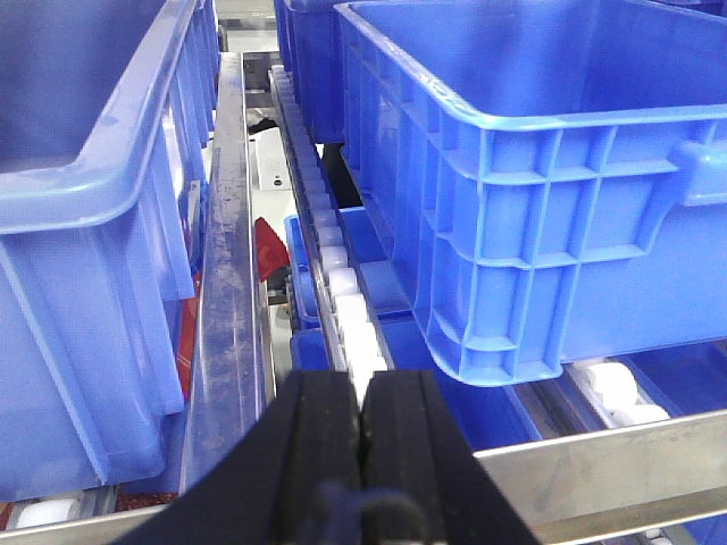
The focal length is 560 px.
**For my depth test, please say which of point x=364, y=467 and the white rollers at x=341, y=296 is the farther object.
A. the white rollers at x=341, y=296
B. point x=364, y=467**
A. the white rollers at x=341, y=296

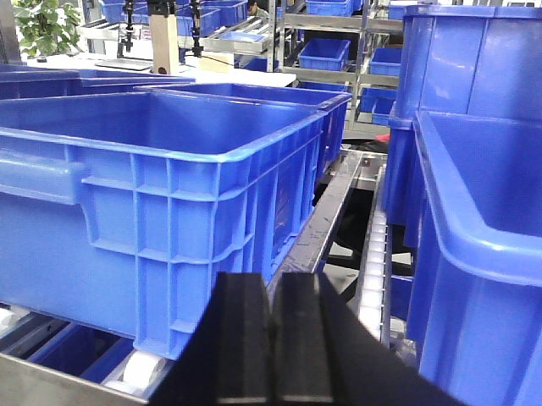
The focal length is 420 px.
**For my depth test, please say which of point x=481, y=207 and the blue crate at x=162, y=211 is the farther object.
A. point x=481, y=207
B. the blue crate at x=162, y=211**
A. point x=481, y=207

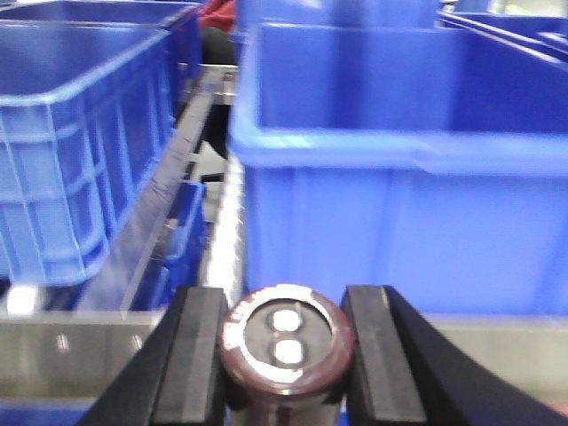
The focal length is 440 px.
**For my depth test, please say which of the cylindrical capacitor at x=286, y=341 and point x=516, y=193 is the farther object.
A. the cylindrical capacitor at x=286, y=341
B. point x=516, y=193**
B. point x=516, y=193

